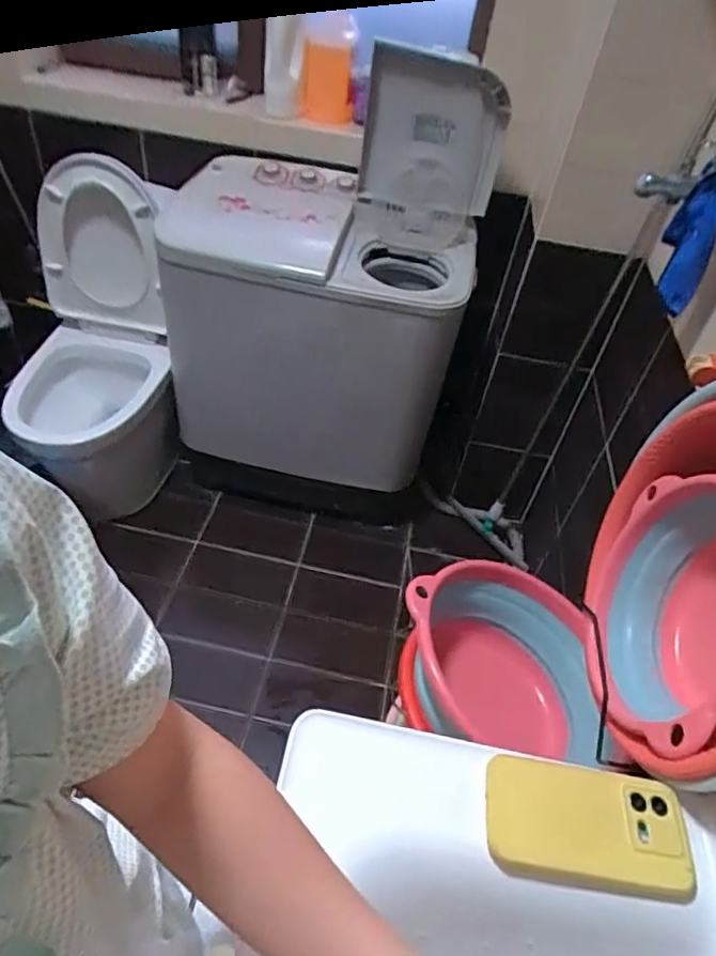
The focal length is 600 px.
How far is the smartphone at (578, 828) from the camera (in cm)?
50.9
